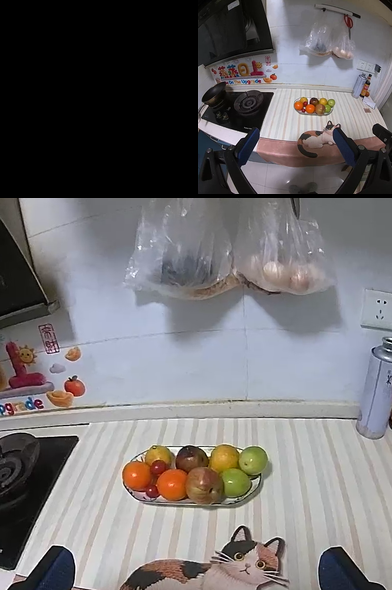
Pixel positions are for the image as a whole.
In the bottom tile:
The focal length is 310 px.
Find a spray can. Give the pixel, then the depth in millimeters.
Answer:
[378, 390], 620 millimeters

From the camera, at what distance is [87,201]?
0.536 m

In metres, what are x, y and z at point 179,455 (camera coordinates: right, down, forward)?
(-0.032, 0.118, 0.604)

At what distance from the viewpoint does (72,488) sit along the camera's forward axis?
0.639 meters

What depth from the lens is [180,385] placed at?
77.7 cm

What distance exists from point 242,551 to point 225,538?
4.1 centimetres

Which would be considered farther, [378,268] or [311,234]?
[378,268]

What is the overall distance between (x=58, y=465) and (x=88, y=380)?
0.232m

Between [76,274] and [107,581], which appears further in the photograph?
[76,274]

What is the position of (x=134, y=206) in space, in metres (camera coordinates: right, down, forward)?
(-0.118, -0.384, 0.545)

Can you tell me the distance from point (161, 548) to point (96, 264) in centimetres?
58.4

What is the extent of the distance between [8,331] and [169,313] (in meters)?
0.429

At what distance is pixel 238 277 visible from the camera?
1.921 ft

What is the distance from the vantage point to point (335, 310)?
627 millimetres

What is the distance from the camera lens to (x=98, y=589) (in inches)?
16.82

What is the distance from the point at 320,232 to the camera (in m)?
0.474

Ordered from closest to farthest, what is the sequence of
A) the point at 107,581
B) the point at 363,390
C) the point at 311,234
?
the point at 107,581 < the point at 311,234 < the point at 363,390

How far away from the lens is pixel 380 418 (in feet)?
2.125

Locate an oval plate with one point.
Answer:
(251, 492)
